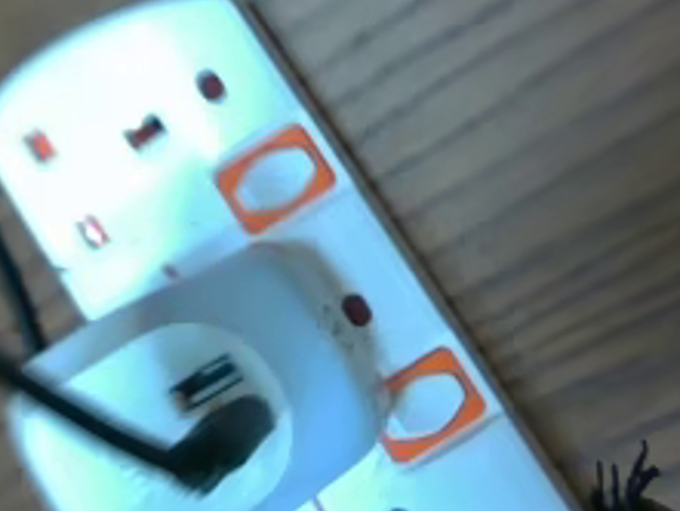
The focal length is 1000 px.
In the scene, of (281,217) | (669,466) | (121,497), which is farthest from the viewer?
(669,466)

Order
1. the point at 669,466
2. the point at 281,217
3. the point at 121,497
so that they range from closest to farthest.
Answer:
the point at 121,497, the point at 281,217, the point at 669,466

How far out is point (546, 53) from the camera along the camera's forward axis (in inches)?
8.81

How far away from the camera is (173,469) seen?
15.0 cm

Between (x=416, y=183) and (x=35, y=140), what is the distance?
86 millimetres

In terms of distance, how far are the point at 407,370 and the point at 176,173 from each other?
0.062 metres

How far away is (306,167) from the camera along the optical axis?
21.2 cm

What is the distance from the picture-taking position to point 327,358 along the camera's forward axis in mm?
180

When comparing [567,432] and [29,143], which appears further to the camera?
[567,432]

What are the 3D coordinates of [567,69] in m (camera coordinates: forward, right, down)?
(0.224, 0.046, -0.040)

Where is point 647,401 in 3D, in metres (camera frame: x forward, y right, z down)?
(0.232, 0.062, 0.030)

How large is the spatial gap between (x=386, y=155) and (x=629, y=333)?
0.205 ft

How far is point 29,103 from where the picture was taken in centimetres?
21.3

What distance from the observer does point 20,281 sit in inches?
9.70

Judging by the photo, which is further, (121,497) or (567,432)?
(567,432)

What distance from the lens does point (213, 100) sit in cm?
20.9

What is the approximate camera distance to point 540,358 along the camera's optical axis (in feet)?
0.767

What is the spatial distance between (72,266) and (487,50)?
102 millimetres

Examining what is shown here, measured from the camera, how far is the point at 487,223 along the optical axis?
23.1 centimetres

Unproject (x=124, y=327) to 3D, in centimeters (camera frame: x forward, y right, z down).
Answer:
(18.7, -4.1, 1.4)

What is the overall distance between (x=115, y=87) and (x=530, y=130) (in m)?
0.089

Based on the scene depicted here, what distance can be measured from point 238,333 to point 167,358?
1.4cm

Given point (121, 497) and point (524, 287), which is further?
point (524, 287)
